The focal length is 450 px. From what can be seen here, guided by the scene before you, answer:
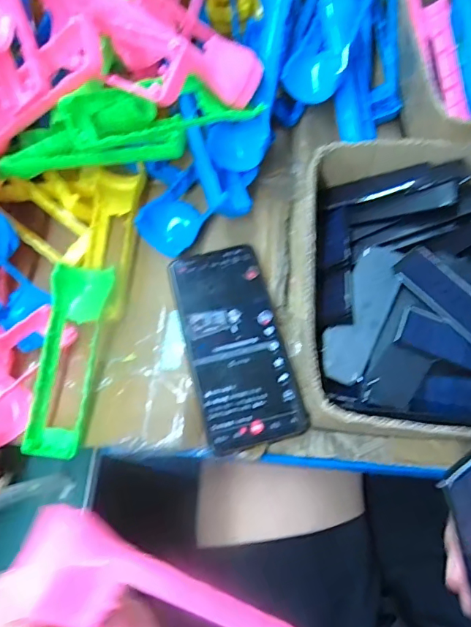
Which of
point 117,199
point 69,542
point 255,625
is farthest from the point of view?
point 117,199

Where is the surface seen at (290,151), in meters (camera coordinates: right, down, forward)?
(0.054, -0.158, 0.442)

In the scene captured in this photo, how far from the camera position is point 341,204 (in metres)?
0.373

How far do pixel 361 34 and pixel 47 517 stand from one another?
476 millimetres

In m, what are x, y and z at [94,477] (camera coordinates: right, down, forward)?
(-0.125, 0.146, 0.401)

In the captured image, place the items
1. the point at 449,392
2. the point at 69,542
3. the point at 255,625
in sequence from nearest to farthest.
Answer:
the point at 69,542 → the point at 255,625 → the point at 449,392

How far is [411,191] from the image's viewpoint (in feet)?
1.172

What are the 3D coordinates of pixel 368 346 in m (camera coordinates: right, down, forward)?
(0.092, 0.023, 0.313)

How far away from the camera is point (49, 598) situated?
7.73 inches

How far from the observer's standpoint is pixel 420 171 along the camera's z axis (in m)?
0.365

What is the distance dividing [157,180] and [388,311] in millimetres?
257

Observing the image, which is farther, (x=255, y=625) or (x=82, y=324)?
(x=82, y=324)

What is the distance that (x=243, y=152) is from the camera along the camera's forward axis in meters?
0.378

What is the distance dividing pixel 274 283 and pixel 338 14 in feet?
0.829

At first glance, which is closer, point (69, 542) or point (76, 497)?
point (69, 542)

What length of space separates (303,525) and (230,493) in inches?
2.53

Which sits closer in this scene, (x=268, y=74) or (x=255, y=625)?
(x=255, y=625)

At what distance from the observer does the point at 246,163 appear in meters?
0.379

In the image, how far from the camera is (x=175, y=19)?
1.194 feet

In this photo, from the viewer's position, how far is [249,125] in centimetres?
37.9

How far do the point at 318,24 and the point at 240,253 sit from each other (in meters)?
0.221

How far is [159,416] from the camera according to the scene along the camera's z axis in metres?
0.351

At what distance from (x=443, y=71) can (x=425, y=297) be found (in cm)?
23.8
